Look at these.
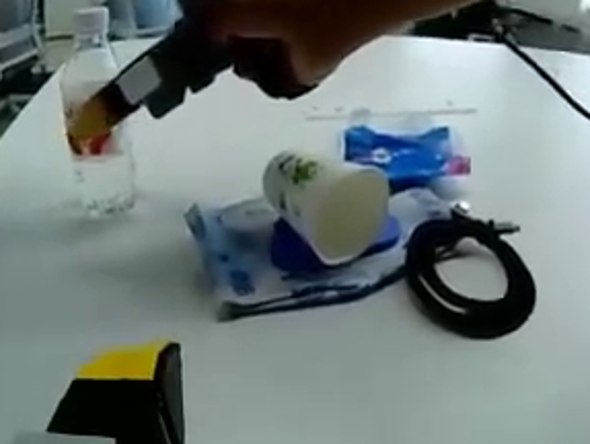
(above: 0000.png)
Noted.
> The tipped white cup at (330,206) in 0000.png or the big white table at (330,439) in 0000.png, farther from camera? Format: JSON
{"result": "tipped white cup"}
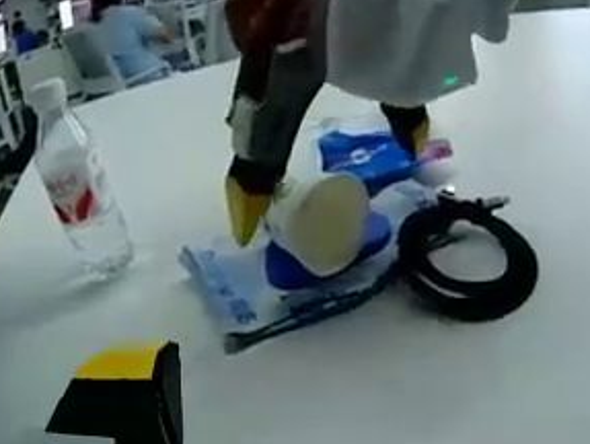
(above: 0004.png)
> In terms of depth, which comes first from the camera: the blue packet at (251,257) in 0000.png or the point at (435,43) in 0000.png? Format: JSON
{"result": "blue packet at (251,257) in 0000.png"}
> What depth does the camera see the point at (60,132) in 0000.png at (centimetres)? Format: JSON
{"result_cm": 52.9}
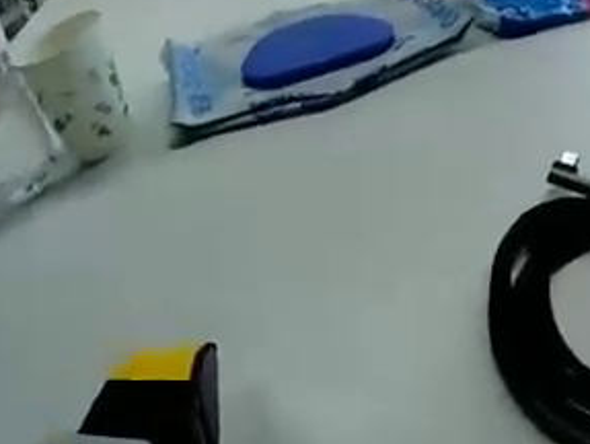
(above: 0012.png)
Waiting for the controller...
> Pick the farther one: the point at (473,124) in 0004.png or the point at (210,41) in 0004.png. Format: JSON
{"result": "point at (210,41) in 0004.png"}
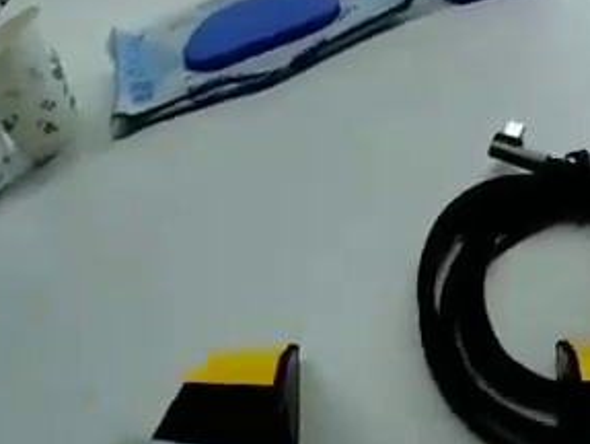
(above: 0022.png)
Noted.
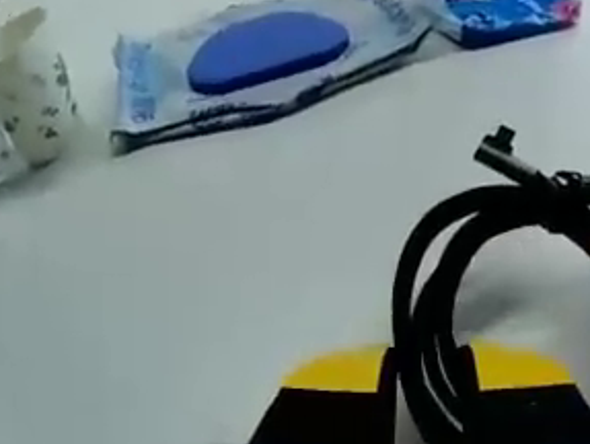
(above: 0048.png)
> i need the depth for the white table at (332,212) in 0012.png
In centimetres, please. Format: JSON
{"result_cm": 19.5}
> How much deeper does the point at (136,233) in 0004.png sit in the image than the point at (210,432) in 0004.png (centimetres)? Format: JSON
{"result_cm": 20.5}
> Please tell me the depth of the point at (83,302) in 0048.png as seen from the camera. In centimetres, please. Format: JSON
{"result_cm": 19.0}
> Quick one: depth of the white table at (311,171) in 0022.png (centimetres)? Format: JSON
{"result_cm": 19.1}
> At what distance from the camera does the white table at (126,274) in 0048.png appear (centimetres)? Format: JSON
{"result_cm": 19.6}
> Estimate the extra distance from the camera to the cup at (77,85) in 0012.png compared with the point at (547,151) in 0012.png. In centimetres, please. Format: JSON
{"result_cm": 3.8}
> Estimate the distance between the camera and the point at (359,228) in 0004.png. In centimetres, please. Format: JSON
{"result_cm": 31.8}
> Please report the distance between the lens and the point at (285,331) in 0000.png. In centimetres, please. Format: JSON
{"result_cm": 28.0}
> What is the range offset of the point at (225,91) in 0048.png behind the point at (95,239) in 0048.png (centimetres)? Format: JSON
{"result_cm": 4.9}
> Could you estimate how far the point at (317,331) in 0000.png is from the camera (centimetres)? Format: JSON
{"result_cm": 28.1}
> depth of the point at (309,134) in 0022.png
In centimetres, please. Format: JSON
{"result_cm": 20.6}
